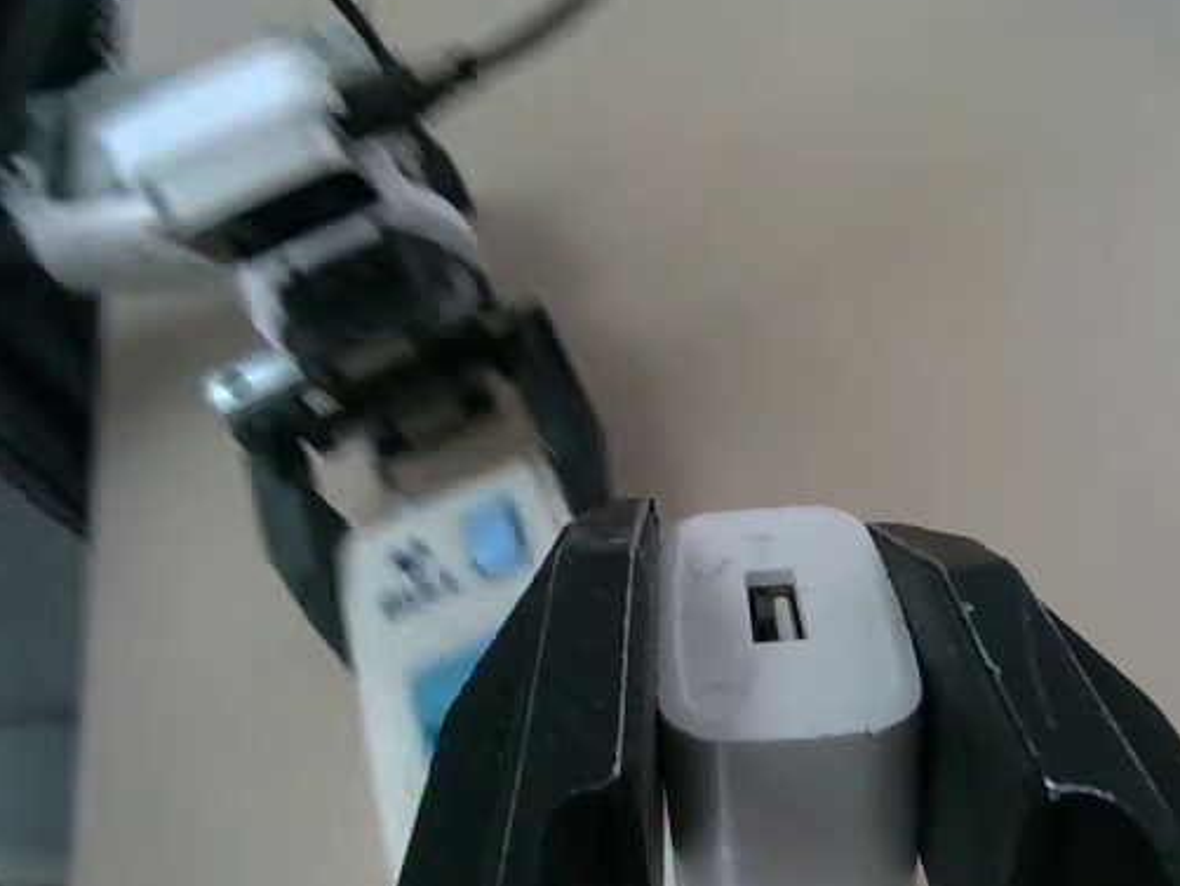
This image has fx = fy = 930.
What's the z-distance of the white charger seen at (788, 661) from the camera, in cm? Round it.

About 8 cm

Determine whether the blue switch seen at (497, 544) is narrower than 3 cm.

Yes

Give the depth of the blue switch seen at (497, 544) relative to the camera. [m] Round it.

About 0.22 m

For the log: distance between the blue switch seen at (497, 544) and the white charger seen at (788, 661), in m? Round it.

About 0.15 m

